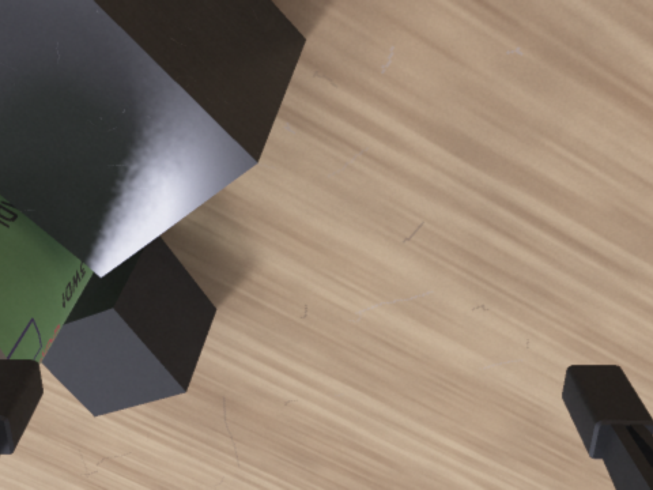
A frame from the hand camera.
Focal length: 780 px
Q1. Which lies at the greater depth: the block at column 108, row 109 or the cube at column 132, row 334?
A1. the cube

Q2. Which lies at the greater depth: the point at column 157, row 71 or the point at column 49, row 301?
A2. the point at column 49, row 301

Q3. Which lies at the greater depth: the point at column 328, row 271 or the point at column 191, row 85?
A3. the point at column 328, row 271

Q4. Which lies at the greater depth: the point at column 304, row 18 or the point at column 223, row 90?
A4. the point at column 304, row 18

